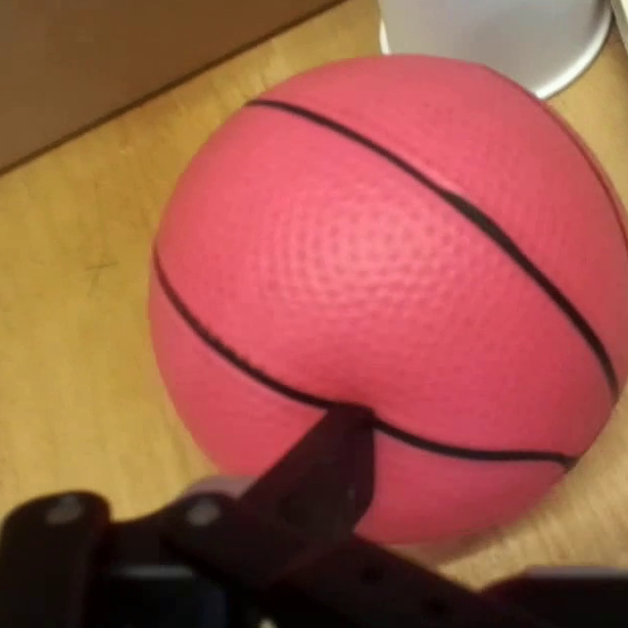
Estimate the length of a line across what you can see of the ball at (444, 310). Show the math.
Actual size ≈ 10.7 cm
Edge pixels: (176, 189), (619, 389)
Size in the image = √((619 - 176)² + (389 - 189)²) = 486 px
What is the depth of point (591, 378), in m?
0.161
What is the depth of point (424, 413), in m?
0.147
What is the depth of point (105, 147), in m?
0.320
